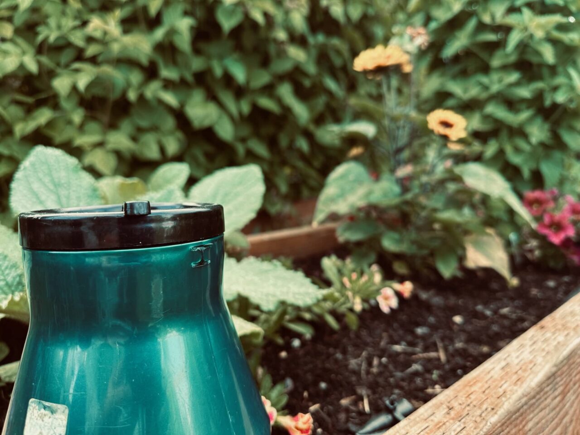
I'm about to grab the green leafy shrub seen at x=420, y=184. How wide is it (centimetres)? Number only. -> 30.7
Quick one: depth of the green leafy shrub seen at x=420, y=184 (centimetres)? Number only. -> 89.1
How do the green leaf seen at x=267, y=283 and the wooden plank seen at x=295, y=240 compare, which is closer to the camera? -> green leaf
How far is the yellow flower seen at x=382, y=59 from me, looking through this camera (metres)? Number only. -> 0.822
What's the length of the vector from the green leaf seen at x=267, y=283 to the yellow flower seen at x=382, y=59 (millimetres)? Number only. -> 387
